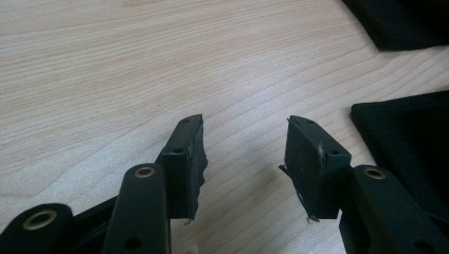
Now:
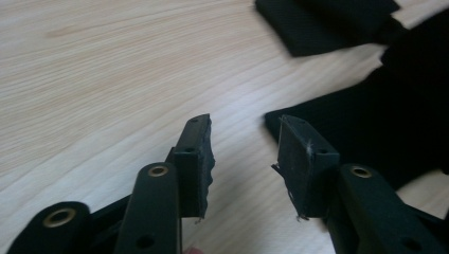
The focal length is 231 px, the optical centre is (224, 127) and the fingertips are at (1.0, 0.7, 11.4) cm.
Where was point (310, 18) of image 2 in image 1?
[403, 9]
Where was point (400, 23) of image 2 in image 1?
out of view
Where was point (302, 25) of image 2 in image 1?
[394, 16]
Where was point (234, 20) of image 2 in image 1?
[314, 5]
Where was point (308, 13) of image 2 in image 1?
[400, 2]
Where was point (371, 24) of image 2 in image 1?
out of view
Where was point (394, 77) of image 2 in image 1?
out of view
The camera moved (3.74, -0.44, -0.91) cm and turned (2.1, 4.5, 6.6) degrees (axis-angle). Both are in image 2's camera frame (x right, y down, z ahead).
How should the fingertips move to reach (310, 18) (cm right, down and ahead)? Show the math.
In image 1: (403, 9)
Lens distortion: small
With the camera's turn undone = (403, 9) rotated by (-2.1, -4.5, -6.6) degrees = (360, 8)
Disparity in x = 360 - 310 = 50 px
Pixels from centre = 360 - 224 = 136 px
Depth = (focal length * move right - pixels from centre * move ahead) / disparity = (231 * 3.74 - 136 * (-0.91)) / 50 = (863.94 - (-123.76)) / 50 = 987.7 / 50 = 19.8 cm
Right of the camera = (x - centre x) * depth / focal length = (310 - 224) * 19.8 / 231 = 7.4 cm
Down from the camera = (y - centre y) * depth / focal length = (18 - 127) * 19.8 / 231 = -9.3 cm
Offset = (right, down, depth) - fingertips = (7.4, -9.3, 19.8) - (1.0, 0.7, 11.4) = (6.4, -10.0, 8.4) cm
Is that point where the fingertips would close? no
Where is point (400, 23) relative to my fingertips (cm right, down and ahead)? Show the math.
In image 1: out of view, so can't triangulate
Estimated depth ~ 20.3 cm
Right of the camera ~ 15.7 cm
Down from the camera ~ -9.2 cm
Offset = (right, down, depth) - fingertips = (15.7, -9.2, 20.3) - (1.0, 0.7, 11.4) = (14.7, -9.9, 8.9) cm
Is that point where the fingertips would close? no
